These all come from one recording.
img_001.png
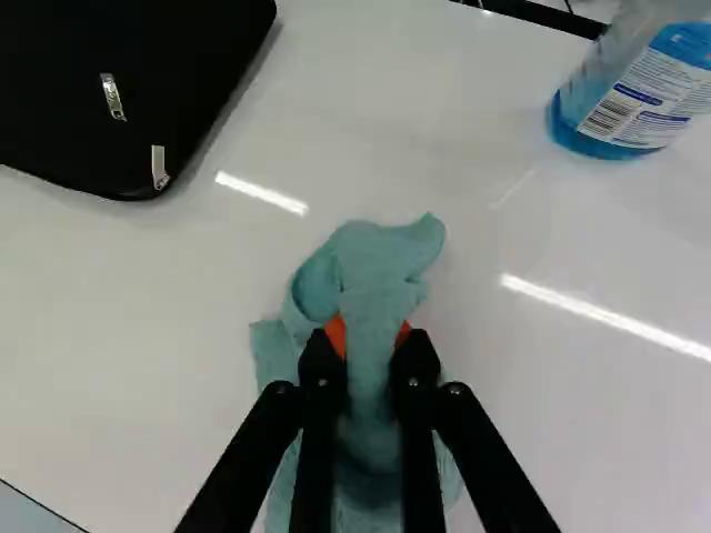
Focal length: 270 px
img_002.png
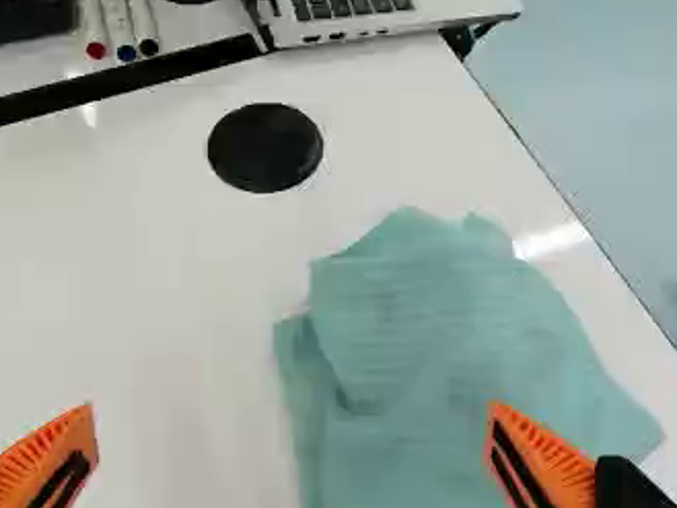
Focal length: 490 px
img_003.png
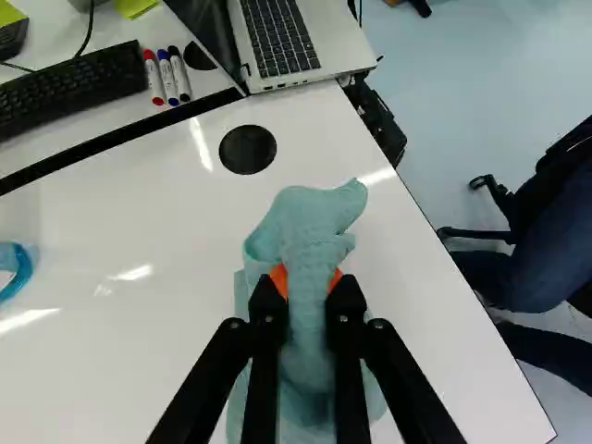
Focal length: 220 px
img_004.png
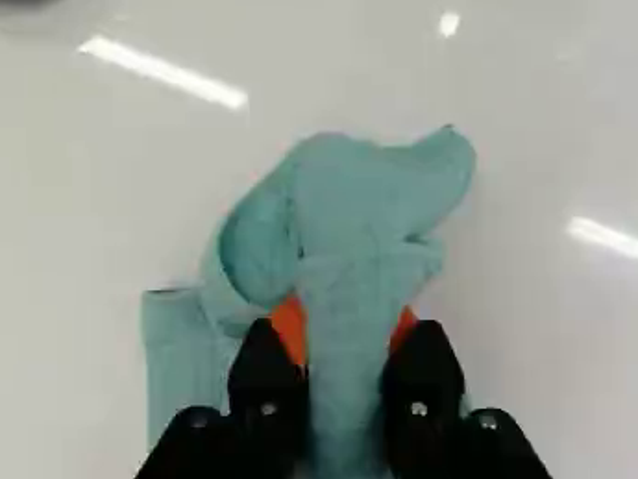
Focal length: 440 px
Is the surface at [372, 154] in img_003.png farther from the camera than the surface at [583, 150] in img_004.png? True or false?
true
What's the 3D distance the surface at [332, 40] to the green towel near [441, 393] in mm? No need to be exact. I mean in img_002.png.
318 mm
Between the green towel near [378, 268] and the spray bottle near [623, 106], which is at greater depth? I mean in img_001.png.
the spray bottle
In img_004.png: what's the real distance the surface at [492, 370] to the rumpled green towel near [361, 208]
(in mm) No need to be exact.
108 mm
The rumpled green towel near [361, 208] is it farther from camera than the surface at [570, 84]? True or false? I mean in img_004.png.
false
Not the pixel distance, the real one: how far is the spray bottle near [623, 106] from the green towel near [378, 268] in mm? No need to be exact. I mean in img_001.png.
239 mm
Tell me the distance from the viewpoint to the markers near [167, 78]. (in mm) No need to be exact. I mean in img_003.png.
358 mm
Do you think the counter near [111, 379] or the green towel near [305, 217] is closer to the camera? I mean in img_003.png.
the green towel
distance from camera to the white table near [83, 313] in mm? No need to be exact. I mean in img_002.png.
304 mm
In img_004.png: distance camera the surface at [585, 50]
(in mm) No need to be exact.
236 mm
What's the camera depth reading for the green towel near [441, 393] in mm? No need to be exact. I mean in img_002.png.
246 mm
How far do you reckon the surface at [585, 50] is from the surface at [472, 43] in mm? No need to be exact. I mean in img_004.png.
63 mm
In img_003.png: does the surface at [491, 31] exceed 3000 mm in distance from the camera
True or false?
false
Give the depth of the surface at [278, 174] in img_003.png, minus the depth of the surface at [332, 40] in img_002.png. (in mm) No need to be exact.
-105 mm
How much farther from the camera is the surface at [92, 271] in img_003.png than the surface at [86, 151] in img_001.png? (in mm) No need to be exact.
90 mm
